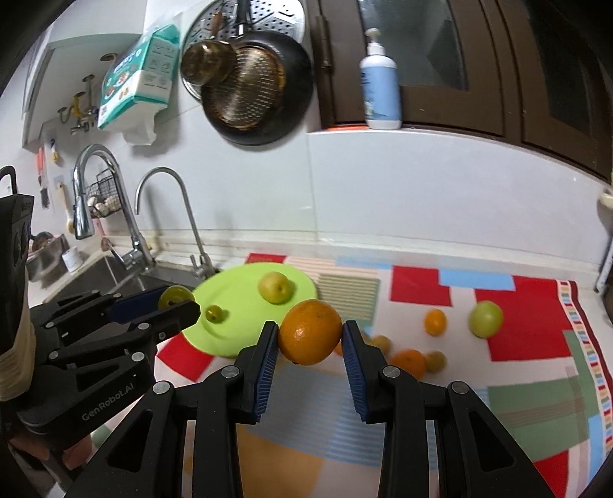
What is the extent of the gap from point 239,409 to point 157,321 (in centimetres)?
9.6

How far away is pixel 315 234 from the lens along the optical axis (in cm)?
45.6

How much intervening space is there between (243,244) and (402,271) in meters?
0.334

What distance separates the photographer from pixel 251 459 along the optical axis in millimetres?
164

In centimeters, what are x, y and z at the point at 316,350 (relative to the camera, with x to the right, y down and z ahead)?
(0.3, 4.0, 10.4)

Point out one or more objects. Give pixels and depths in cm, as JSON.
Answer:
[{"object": "light green fruit", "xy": [485, 318], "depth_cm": 23.8}]

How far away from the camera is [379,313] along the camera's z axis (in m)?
0.329

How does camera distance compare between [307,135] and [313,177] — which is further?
[313,177]

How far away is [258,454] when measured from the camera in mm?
169

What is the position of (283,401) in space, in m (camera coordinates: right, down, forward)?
(-0.029, 0.150, 0.224)

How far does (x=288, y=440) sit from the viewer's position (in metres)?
0.183

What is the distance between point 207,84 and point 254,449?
52.5 centimetres

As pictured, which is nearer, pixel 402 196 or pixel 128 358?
pixel 128 358

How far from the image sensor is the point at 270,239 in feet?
1.601

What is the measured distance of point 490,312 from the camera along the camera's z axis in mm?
237

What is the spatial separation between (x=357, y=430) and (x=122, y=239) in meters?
1.006

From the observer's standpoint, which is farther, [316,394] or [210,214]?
[210,214]

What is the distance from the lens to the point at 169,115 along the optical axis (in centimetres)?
40.2
